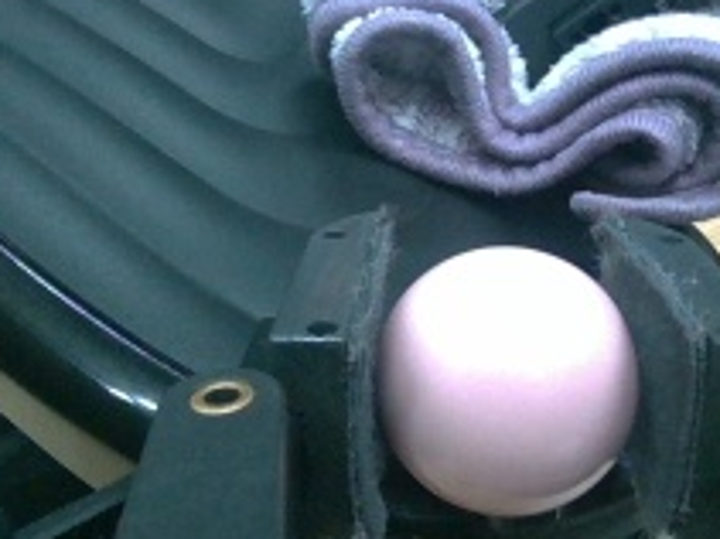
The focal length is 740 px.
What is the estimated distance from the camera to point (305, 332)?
0.078 meters

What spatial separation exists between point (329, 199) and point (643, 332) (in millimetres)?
84

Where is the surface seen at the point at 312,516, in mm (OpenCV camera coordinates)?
(-5, 27, 82)

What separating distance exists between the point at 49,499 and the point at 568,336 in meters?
0.208

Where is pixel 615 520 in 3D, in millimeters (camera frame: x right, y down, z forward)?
(32, 31, 89)

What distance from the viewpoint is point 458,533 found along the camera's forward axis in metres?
0.089

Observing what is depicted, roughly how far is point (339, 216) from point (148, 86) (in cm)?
5.2

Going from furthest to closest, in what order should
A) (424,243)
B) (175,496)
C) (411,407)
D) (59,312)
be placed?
(424,243), (59,312), (411,407), (175,496)

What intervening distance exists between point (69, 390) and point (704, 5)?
0.486 feet

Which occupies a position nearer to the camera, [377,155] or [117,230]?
[117,230]

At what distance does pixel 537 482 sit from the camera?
8.2 centimetres

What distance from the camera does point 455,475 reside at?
83 mm

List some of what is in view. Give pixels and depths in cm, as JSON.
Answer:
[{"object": "ball", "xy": [510, 376], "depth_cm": 8.2}]

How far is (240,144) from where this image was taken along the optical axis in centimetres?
16.2

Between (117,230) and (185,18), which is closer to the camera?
(117,230)

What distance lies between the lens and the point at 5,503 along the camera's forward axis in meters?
0.242

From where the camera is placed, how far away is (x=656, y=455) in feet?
0.271

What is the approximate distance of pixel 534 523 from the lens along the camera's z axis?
0.292 ft
